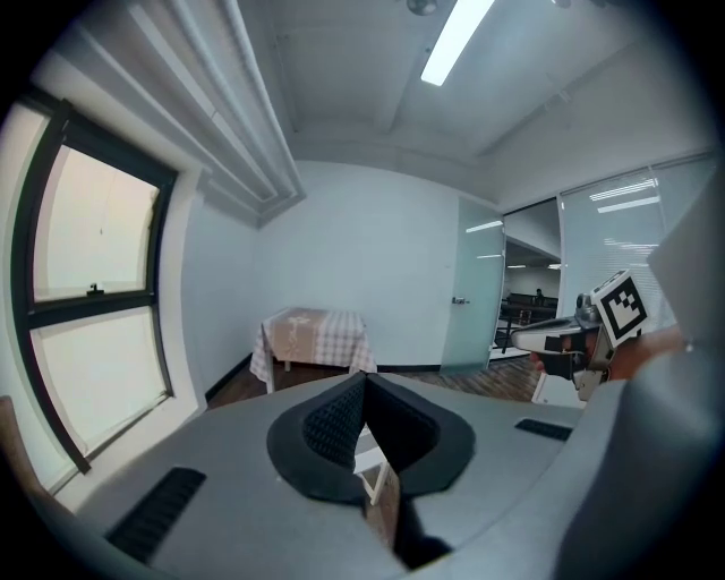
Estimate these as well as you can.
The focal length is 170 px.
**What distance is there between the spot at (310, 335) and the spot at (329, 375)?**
Estimated: 0.86 m.

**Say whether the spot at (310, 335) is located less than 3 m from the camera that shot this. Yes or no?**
yes

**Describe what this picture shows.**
A wide-angle view from a gripper shows a pale-walled room with a cloth-covered table, a window on the left, an open glass door, and another device with a black-and-white marker on the right.

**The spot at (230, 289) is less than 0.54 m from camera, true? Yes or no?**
no

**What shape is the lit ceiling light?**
A long, thin rectangle.

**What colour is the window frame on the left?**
The window frame is black.

